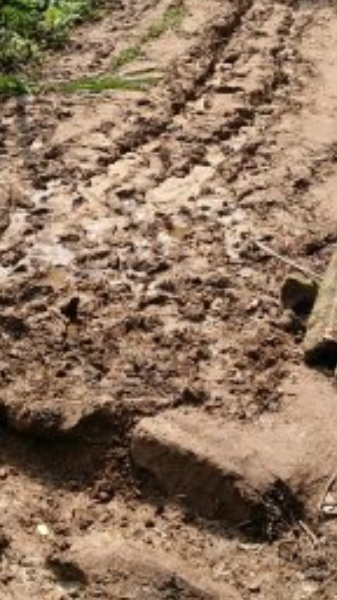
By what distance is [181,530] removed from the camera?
2.46 m

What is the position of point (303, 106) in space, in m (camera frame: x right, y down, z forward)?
(0.62, -0.89, 4.53)

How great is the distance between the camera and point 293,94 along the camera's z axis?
466 centimetres

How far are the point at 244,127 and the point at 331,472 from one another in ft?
6.92

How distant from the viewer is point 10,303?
3.08 metres

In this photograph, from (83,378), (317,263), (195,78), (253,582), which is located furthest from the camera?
(195,78)

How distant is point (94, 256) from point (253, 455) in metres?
1.03

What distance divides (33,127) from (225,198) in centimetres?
102

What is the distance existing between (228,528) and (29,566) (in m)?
0.48

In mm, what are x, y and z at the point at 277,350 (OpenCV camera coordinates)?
(319, 144, 2959)

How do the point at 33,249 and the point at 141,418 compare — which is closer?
the point at 141,418

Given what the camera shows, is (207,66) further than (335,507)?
Yes

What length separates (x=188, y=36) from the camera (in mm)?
5186

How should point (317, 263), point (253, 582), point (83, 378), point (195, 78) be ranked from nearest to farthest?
point (253, 582), point (83, 378), point (317, 263), point (195, 78)

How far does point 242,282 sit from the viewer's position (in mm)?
3242

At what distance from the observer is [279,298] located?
10.4ft

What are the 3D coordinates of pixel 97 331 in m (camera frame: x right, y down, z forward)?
(-0.21, 0.09, 2.98)

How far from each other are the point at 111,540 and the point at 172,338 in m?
0.72

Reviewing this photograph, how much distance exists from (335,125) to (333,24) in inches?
58.1

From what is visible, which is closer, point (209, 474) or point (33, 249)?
point (209, 474)

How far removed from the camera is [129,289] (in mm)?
3170

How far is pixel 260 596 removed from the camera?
7.53ft

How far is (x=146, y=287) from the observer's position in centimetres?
319
